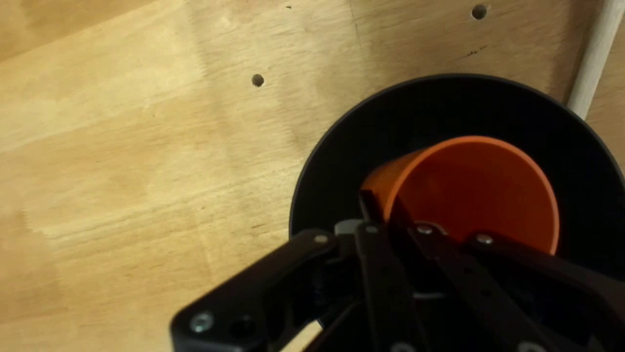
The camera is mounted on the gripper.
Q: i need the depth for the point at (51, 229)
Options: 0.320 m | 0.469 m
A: 0.320 m
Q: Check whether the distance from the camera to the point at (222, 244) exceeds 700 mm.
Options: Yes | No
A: No
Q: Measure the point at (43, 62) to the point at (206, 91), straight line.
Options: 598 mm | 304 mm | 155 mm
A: 155 mm
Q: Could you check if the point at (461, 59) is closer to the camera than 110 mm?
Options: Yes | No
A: No
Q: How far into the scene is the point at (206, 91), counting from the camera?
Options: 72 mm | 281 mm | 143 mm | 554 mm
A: 281 mm
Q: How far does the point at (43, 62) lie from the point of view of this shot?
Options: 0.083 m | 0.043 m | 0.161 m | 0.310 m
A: 0.310 m
